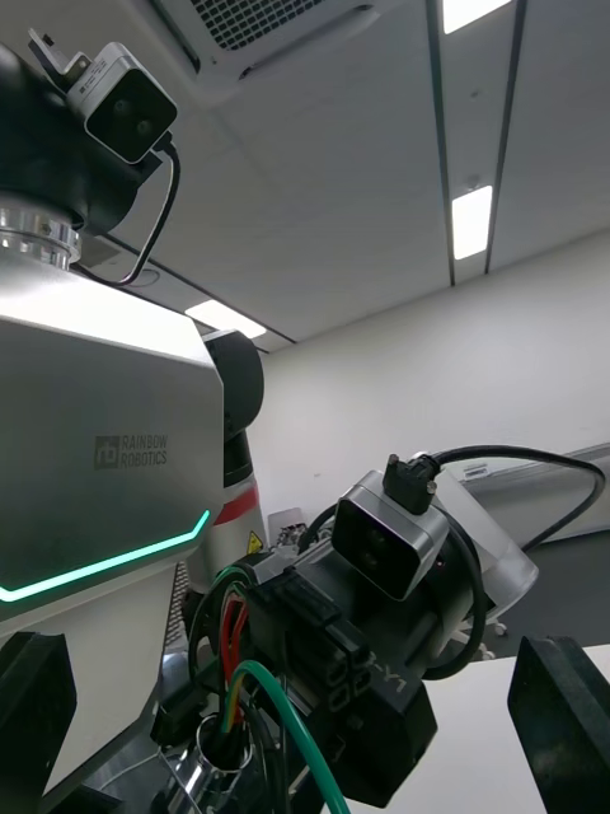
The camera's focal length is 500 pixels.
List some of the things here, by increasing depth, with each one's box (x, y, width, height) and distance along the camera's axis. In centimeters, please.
1. silver depth camera: [29, 29, 149, 135]; 26.1 cm
2. white ceiling air conditioner: [122, 0, 283, 104]; 210.2 cm
3. rectangular ceiling light: [444, 0, 67, 34]; 234.0 cm
4. rectangular ceiling light: [452, 186, 41, 73]; 414.4 cm
5. rectangular ceiling light: [186, 299, 80, 39]; 516.5 cm

